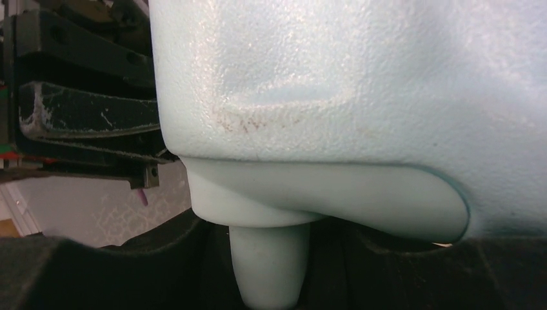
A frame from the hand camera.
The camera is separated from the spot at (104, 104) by 13.0 cm.
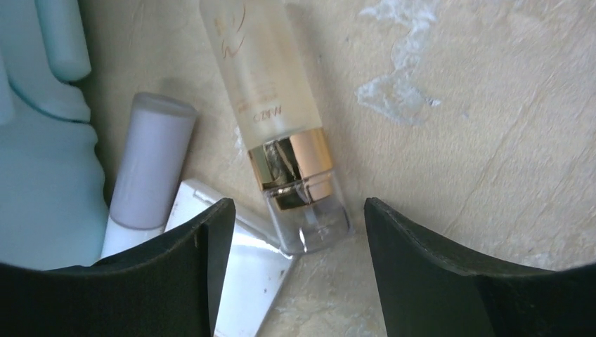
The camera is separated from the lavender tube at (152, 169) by 15.9 cm.
